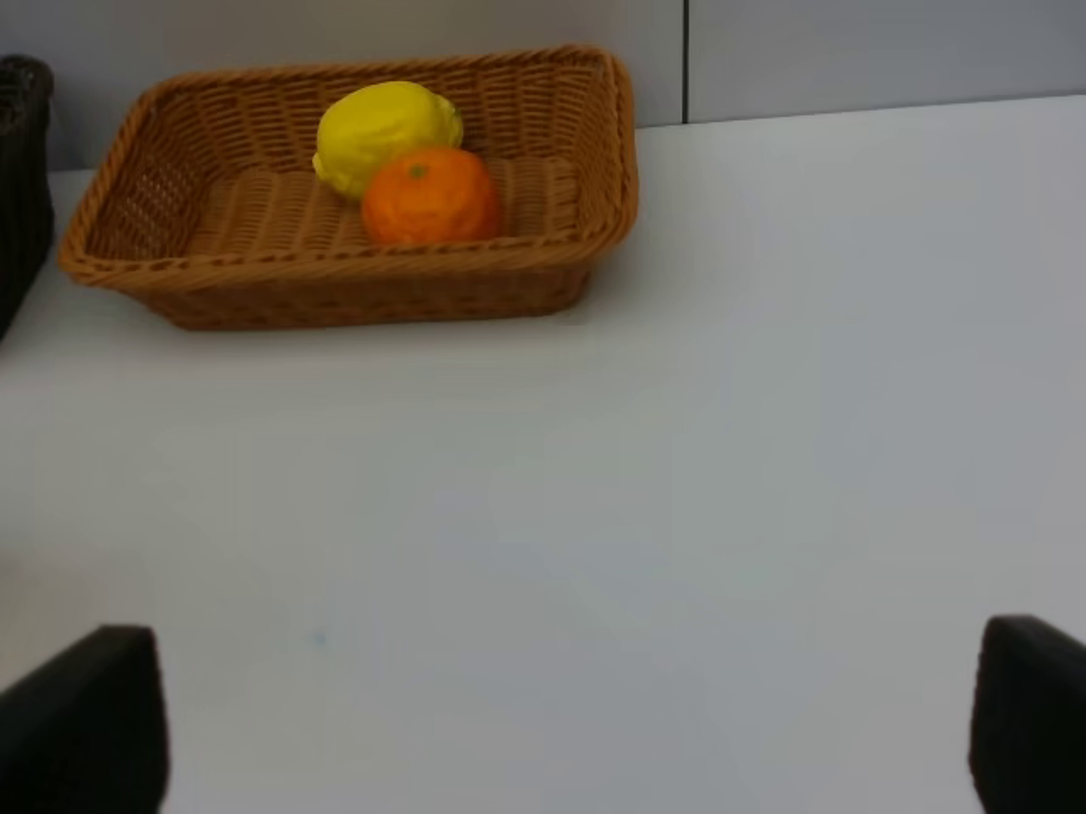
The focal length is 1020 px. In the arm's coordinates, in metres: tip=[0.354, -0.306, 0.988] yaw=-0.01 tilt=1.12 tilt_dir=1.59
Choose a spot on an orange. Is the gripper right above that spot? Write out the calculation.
Orange: pixel (433, 195)
Going straight down, the gripper lands: below the image
Gap right in the image: about -0.071 m
Gap up in the image: about 0.380 m
Image right, in the arm's axes = (cos(yaw), sin(yaw)) = (cos(-0.01), sin(-0.01)) = (1.000, -0.010)
Image up, in the arm's axes = (-sin(yaw), cos(yaw)) = (0.010, 1.000)
Move = gap right * image right + gap up * image up = -0.071 * (1.000, -0.010) + 0.380 * (0.010, 1.000) = (-0.067, 0.381) m
Goal = tip + move = (0.354, -0.306) + (-0.067, 0.381) = (0.287, 0.075) m
Distance to move = sqrt((-0.067)^2 + 0.381^2) = 0.387 m
Lined up (within 0.02 m)? 0.387 >= 0.02, so no
